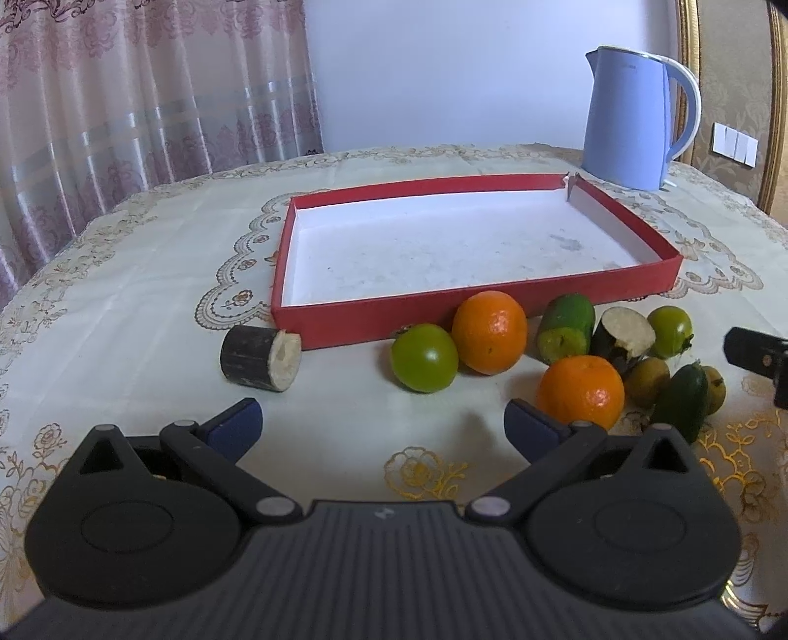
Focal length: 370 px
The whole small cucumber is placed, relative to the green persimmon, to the right in this shot.
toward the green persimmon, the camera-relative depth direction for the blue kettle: closer
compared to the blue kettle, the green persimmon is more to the left in this shot.
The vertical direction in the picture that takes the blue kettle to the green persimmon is down.
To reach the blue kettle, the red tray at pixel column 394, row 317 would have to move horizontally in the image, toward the right.
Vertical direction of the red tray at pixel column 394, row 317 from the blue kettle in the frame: down
